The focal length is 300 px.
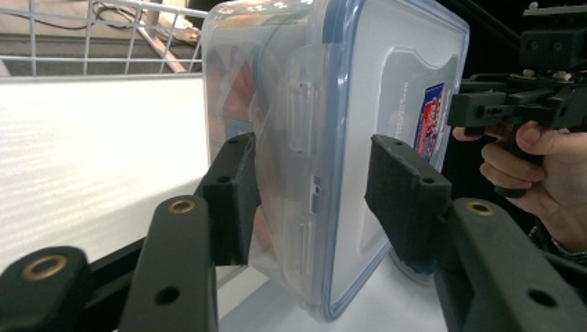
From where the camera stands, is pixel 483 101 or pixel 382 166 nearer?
pixel 382 166

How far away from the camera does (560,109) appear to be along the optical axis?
198 mm

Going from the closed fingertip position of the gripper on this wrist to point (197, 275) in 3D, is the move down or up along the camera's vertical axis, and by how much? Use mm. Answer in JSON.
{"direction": "down", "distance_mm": 18}

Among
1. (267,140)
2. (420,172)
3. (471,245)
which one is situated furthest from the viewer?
(267,140)

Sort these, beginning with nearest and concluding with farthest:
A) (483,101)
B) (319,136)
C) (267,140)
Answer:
(319,136) < (267,140) < (483,101)

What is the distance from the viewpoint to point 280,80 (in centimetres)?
11.2

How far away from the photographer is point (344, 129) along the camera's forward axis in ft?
0.333

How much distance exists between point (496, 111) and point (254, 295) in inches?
12.12

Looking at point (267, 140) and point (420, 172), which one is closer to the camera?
point (420, 172)

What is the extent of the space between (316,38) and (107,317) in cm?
9.4

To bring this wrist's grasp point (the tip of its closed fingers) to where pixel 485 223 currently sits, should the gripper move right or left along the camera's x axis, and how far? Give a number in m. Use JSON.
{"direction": "right", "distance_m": 0.033}

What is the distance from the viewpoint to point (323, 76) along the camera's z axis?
0.319 ft

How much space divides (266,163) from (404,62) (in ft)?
0.312

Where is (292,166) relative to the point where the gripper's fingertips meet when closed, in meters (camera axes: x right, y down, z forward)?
(-0.010, -0.002, 0.006)

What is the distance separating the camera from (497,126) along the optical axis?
0.260 m

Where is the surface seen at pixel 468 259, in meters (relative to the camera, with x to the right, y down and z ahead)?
(0.036, 0.019, 0.061)

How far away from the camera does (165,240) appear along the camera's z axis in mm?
62

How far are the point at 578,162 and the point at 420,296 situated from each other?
352mm

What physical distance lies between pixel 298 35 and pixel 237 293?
12.05 inches

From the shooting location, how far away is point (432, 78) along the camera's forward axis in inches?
7.79

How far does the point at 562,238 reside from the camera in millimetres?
267

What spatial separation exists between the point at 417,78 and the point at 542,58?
13.6 centimetres

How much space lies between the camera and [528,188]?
26.0 cm

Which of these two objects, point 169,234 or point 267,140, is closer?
point 169,234

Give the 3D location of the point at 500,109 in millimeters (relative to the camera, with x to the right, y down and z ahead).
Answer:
(143, -39, 206)

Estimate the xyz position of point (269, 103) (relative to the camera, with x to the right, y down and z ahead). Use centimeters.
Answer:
(-1.0, -2.5, 12.0)

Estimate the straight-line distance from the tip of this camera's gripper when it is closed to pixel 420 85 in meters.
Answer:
0.114
